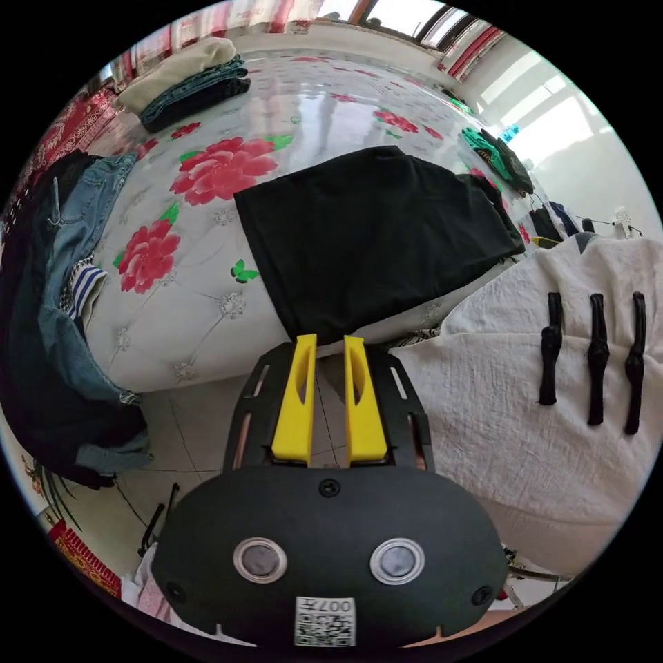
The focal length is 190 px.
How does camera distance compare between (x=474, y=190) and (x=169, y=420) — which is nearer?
(x=474, y=190)

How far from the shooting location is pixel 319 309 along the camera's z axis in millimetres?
216

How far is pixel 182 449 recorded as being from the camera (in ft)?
2.567

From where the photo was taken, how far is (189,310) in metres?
0.186

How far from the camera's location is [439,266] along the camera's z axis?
0.252 m

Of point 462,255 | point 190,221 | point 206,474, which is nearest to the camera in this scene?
point 190,221

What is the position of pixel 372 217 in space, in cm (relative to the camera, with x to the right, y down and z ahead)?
(5.3, -16.7, 23.8)

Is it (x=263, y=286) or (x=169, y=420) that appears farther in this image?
(x=169, y=420)

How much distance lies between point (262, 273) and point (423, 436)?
21.3 cm

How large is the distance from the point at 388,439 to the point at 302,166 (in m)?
0.350

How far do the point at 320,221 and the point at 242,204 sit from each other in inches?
4.33

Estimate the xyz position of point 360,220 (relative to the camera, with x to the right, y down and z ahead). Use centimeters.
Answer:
(3.5, -15.8, 23.3)

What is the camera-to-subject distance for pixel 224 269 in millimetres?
197

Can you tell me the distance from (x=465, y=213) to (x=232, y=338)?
430mm

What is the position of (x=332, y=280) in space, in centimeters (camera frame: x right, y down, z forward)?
(-0.2, -6.8, 22.0)

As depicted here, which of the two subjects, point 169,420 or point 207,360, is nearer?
point 207,360

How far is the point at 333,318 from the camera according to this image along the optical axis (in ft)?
0.718

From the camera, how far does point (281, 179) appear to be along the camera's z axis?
0.214 metres

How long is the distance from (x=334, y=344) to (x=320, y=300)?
5.5 centimetres

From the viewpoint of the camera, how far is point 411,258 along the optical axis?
0.798 ft

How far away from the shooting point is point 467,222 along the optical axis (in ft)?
0.872

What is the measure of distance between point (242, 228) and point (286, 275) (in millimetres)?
90

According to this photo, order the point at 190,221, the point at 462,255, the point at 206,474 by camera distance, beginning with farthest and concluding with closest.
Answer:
the point at 206,474
the point at 462,255
the point at 190,221
